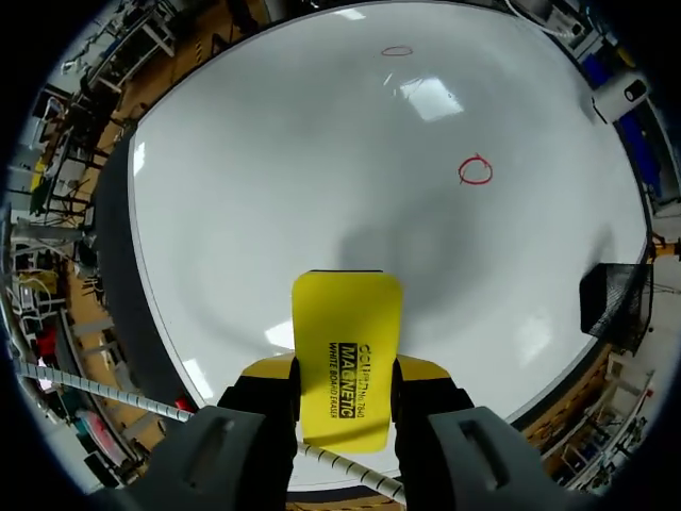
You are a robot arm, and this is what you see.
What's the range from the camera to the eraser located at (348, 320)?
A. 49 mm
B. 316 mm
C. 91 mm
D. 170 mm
C

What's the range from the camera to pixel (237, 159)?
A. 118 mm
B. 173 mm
B

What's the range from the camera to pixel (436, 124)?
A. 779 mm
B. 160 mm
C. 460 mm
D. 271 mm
B

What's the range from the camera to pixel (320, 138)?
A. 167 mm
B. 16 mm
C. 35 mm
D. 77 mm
A

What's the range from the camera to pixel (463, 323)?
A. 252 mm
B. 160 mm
B

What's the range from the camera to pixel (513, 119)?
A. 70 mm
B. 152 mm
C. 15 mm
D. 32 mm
B

